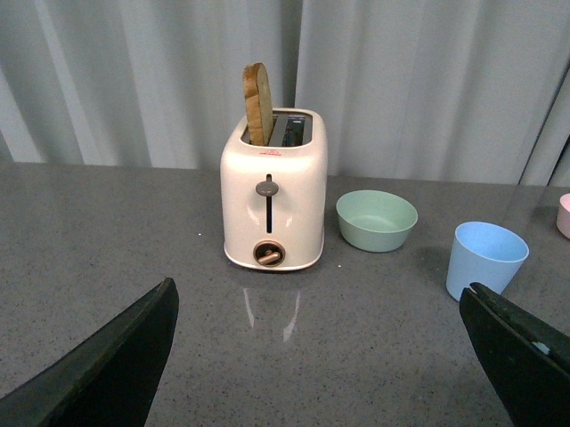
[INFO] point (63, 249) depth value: 0.510 metres
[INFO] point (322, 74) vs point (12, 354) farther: Point (322, 74)
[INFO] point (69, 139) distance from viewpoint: 0.738 metres
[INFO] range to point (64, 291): 0.438 metres
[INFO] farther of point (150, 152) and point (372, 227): Point (150, 152)
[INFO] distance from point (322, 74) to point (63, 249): 0.503 metres
